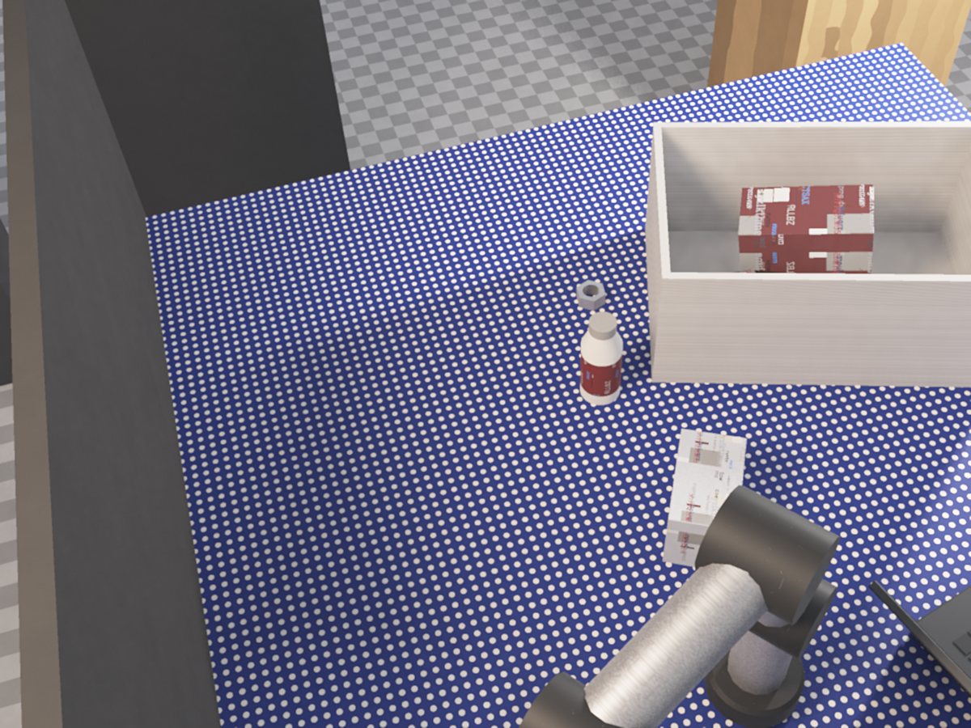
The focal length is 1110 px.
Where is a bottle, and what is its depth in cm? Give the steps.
Position in the image: (601, 360)
Opposite edges: (581, 357), (622, 359)
Apparent span = √((622 − 581)² + (359 − 357)²) = 41 px
Physical span ≈ 4.4 cm
Depth = focal length × physical span ÷ apparent span = 1110 × 4.4 ÷ 41 = 119.1 cm
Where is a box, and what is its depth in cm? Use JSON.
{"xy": [700, 489], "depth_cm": 109.2}
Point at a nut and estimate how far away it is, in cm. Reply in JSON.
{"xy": [591, 289], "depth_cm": 137.5}
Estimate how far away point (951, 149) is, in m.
1.31
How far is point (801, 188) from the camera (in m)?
1.27
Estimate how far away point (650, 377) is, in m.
1.29
